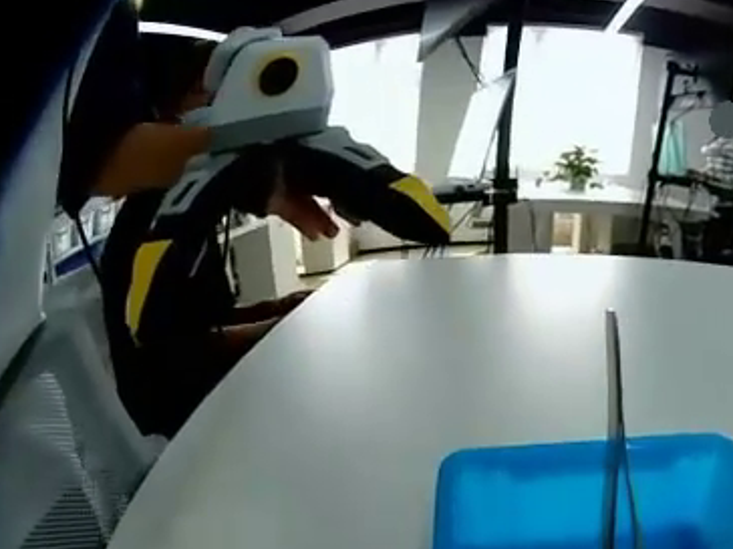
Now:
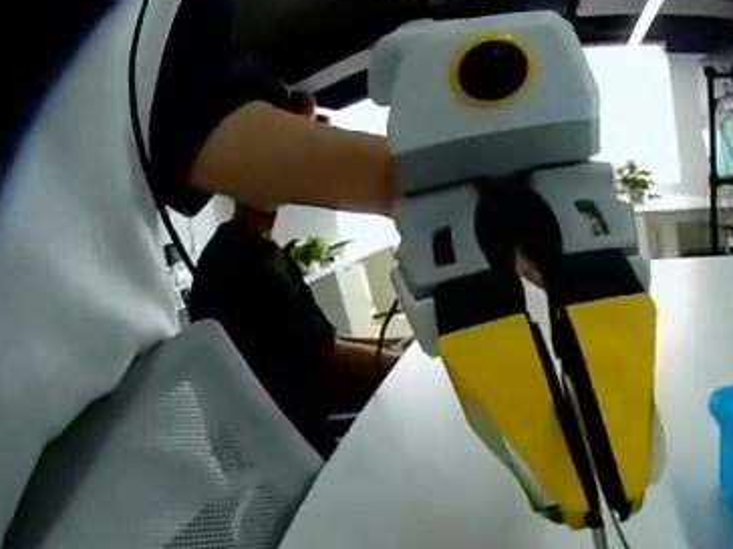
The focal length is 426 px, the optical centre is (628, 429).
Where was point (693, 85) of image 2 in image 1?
[656, 79]
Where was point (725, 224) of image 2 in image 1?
[661, 222]
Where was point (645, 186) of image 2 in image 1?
[589, 173]
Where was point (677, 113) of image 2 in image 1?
[639, 104]
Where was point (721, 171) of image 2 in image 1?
[663, 169]
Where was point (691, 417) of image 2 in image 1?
hidden
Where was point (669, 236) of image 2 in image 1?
[603, 227]
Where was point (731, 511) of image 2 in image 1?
out of view
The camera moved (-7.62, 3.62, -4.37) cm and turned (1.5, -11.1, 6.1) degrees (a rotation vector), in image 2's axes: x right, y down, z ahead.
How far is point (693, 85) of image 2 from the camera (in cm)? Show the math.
Match in image 1: (656, 79)
Lens distortion: too large to triangulate
Depth by eye ≈ 321.0 cm
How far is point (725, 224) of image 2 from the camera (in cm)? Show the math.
Match in image 1: (661, 222)
Lens distortion: too large to triangulate
Depth by eye ≈ 208.2 cm
